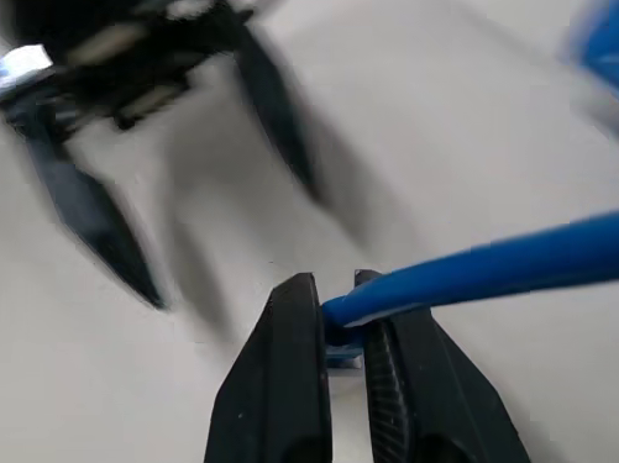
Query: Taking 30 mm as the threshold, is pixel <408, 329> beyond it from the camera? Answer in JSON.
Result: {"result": true}
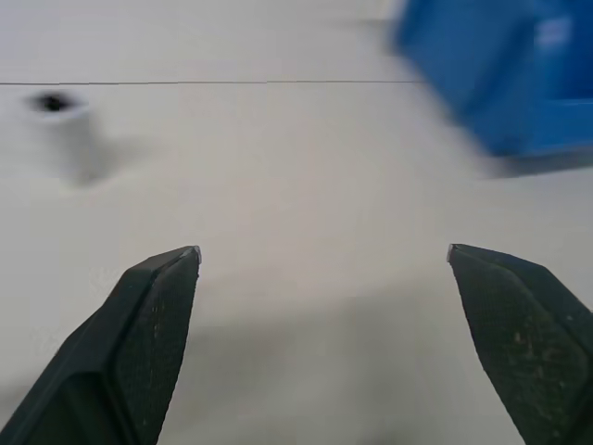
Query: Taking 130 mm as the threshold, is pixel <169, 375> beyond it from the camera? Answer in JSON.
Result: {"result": false}
